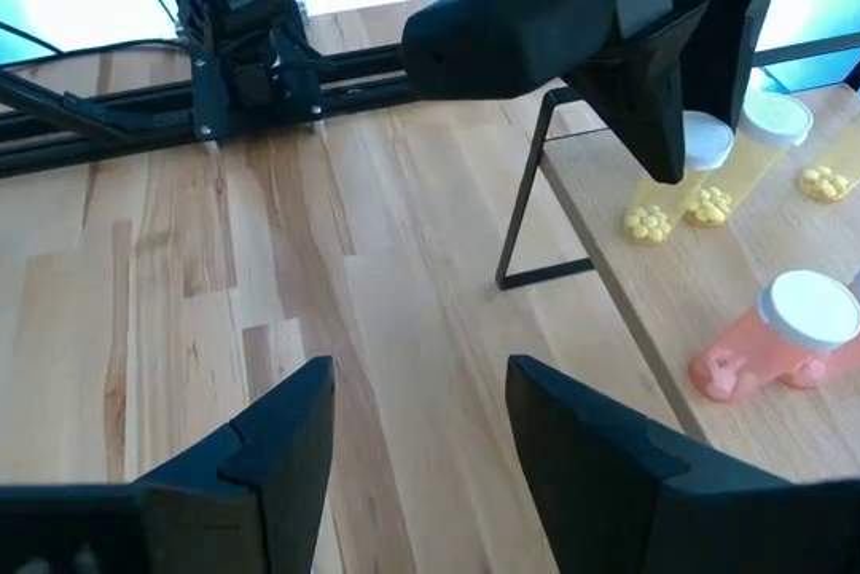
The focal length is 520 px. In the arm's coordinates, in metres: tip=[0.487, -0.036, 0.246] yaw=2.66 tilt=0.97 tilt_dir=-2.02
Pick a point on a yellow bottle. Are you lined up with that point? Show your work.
Yellow bottle: pixel (661, 200)
Where the gripper would land if lowered vertically: (416, 551)
Offset right in the picture ≈ 0.115 m
Offset up in the picture ≈ 0.120 m
Picture right, in the arm's axes = (cos(yaw), sin(yaw)) = (cos(2.66), sin(2.66)) = (-0.886, 0.463)
Picture up, in the arm's axes = (-sin(yaw), cos(yaw)) = (-0.463, -0.886)
Move = offset right · picture right + offset up · picture up = 0.115 · (-0.886, 0.463) + 0.120 · (-0.463, -0.886) = (-0.157, -0.053) m
Target = tip + move = (0.487, -0.036) + (-0.157, -0.053) = (0.330, -0.089) m
Length of the move = √((-0.157)² + (-0.053)²) = 0.166 m
Lined up (within 0.02 m)? 0.166 ≥ 0.02, so no
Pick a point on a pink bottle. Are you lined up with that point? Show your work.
Pink bottle: pixel (803, 319)
Where the gripper would land if lowered vertically: (416, 551)
Offset right in the picture ≈ 0.121 m
Offset up in the picture ≈ 0.036 m
Picture right, in the arm's axes = (cos(yaw), sin(yaw)) = (cos(2.66), sin(2.66)) = (-0.886, 0.463)
Picture up, in the arm's axes = (-sin(yaw), cos(yaw)) = (-0.463, -0.886)
Move = offset right · picture right + offset up · picture up = 0.121 · (-0.886, 0.463) + 0.036 · (-0.463, -0.886) = (-0.124, 0.024) m
Target = tip + move = (0.487, -0.036) + (-0.124, 0.024) = (0.363, -0.012) m
Length of the move = √((-0.124)² + 0.024²) = 0.126 m
Lined up (within 0.02 m)? 0.126 ≥ 0.02, so no
